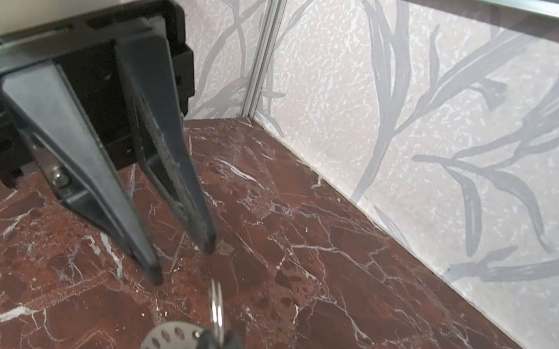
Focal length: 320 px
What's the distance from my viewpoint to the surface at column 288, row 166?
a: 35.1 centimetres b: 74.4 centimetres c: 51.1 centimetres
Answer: b
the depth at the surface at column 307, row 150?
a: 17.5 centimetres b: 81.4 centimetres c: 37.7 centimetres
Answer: b
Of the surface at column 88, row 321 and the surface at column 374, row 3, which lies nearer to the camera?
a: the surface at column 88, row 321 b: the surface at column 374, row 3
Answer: a
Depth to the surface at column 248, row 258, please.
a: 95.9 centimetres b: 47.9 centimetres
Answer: b
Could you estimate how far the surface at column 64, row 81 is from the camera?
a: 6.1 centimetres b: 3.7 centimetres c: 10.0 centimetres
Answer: c
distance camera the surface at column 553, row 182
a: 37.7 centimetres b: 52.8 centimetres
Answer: b
